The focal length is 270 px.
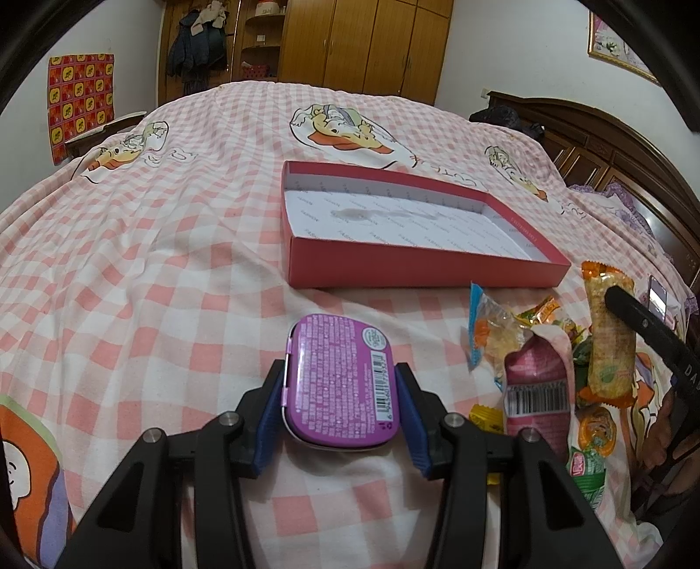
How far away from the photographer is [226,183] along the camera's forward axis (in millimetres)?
268

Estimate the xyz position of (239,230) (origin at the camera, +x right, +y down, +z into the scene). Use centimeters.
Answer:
(-7.5, -5.3, 19.2)

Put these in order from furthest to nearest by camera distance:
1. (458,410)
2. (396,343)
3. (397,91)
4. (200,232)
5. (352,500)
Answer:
1. (397,91)
2. (200,232)
3. (396,343)
4. (458,410)
5. (352,500)

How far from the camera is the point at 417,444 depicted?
76 millimetres

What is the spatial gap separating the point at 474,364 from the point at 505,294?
0.095 m

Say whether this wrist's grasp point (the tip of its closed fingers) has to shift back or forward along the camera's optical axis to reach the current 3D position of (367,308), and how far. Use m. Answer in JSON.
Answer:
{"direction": "forward", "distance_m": 0.022}

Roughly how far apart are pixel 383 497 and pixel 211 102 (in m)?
0.765

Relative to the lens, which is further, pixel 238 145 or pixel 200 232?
pixel 238 145

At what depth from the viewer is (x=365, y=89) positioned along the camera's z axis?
2016mm

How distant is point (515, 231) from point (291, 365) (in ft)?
1.060

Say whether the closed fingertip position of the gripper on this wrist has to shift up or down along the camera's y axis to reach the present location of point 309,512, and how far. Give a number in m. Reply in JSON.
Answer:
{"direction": "down", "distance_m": 0.045}

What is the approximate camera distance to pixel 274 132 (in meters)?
0.423

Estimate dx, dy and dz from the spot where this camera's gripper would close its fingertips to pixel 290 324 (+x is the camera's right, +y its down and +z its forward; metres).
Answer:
(-0.025, -0.022, 0.009)

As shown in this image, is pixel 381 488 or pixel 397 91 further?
pixel 397 91

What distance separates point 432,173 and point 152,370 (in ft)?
1.597

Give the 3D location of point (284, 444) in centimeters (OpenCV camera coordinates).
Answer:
(-2.2, 5.9, 9.6)

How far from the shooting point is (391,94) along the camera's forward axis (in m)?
2.085

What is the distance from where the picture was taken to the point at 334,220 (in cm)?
22.4

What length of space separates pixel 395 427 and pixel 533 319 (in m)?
0.135

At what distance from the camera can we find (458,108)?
186.8 centimetres

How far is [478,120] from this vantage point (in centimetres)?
109.3

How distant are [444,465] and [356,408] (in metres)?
0.040

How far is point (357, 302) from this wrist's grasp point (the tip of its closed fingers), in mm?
45

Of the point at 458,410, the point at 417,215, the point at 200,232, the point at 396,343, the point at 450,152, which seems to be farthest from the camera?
the point at 450,152

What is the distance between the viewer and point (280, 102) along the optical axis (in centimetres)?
52.3

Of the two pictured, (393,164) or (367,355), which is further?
(393,164)

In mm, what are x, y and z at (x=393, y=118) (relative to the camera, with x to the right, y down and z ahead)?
(151, -488, 598)
